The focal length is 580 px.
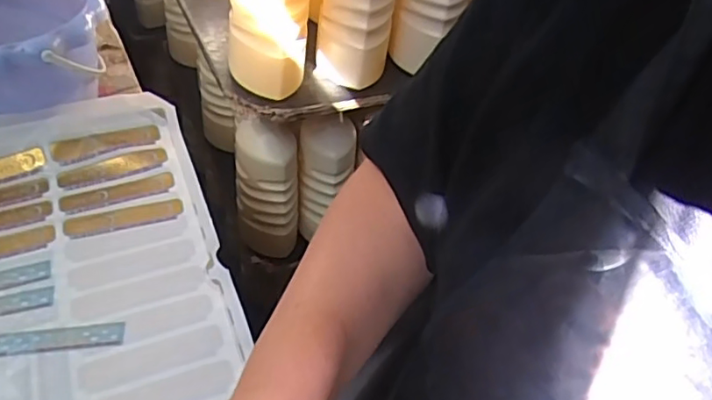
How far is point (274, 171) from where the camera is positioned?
677 mm

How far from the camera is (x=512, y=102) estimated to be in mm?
259

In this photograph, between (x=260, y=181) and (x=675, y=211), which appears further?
(x=260, y=181)

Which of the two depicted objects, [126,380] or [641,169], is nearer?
[641,169]

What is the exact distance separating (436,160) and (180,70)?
0.993 m

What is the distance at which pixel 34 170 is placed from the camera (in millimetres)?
512

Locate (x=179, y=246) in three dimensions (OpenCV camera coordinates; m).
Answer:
(-0.143, 0.037, 0.472)

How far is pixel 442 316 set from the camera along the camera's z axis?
29.8 cm

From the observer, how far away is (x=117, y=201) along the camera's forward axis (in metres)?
0.501

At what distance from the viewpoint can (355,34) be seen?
1.857 ft

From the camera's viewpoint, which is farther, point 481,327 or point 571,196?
point 481,327

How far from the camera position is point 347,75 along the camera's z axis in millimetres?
598

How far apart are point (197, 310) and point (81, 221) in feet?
0.458

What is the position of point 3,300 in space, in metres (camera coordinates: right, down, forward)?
(-0.259, 0.074, 0.426)

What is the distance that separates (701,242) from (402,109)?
216mm

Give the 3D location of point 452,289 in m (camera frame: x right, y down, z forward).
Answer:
(0.049, 0.046, 0.298)

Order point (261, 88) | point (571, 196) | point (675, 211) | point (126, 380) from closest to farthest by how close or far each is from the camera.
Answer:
point (675, 211), point (571, 196), point (126, 380), point (261, 88)

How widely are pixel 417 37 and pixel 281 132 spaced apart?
191mm

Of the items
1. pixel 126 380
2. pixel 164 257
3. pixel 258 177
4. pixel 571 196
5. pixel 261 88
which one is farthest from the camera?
pixel 258 177

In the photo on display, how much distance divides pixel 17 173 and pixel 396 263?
1.181ft

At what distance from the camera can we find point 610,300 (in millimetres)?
223

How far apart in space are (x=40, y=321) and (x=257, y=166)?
1.029 feet

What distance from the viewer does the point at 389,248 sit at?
35.3cm
